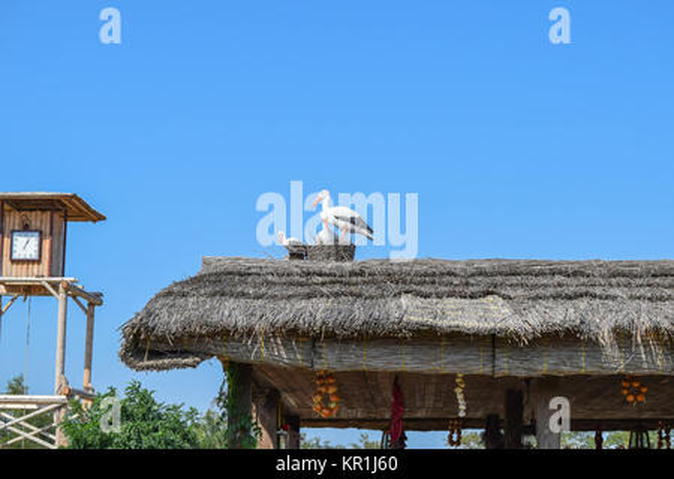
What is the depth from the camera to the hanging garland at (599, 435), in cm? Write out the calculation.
Opposite edges: (598, 423), (600, 449)
Real size across the view ≈ 36.8 cm
Size in pixels = sqrt((600 - 598)^2 + (449 - 423)^2) = 26 px
Focal length ≈ 870 px
Distance = focal length * real size / size in pixels = 870 * 36.8 / 26 = 1231.4 cm
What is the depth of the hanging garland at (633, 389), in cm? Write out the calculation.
Opposite edges: (634, 376), (634, 405)
Real size across the view ≈ 26.5 cm
Size in pixels = 405 - 376 = 29 px
Distance = focal length * real size / size in pixels = 870 * 26.5 / 29 = 795.0 cm
